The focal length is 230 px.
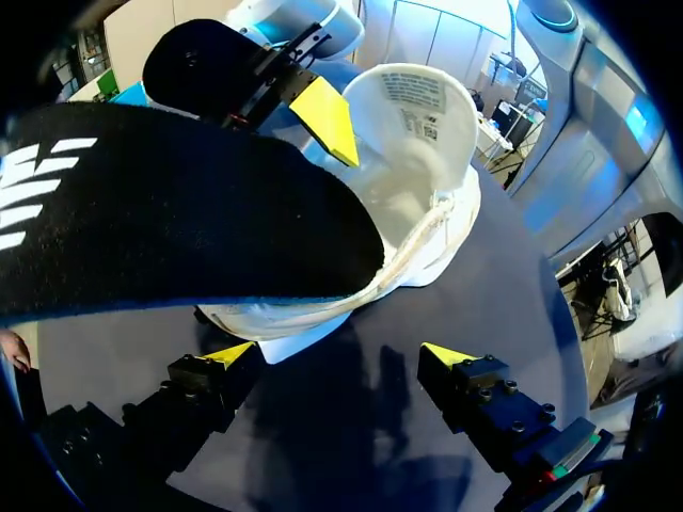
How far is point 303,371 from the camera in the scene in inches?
6.42

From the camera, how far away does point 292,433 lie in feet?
0.452

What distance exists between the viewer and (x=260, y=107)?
0.378ft

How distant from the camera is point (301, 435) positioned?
0.452ft

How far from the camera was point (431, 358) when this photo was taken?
9.6 cm

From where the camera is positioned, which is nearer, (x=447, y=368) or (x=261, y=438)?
(x=447, y=368)

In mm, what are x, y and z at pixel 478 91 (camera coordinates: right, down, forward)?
(1532, -1878, 1592)

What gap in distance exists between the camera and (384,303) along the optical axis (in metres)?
0.193

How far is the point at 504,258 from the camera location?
22.7 cm

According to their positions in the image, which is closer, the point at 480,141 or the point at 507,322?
the point at 507,322

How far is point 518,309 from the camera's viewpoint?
0.197 metres

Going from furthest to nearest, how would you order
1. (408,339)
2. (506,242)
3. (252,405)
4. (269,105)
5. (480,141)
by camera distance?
(480,141)
(506,242)
(408,339)
(252,405)
(269,105)

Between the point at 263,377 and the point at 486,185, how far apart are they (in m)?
0.384

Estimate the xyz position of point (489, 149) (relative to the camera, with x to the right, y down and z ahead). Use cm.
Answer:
(142.5, -106.2, 161.1)

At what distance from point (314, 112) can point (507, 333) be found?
25.9cm

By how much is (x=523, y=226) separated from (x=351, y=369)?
31.7 centimetres

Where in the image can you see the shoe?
(427, 181)

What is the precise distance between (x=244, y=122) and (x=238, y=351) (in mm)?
138
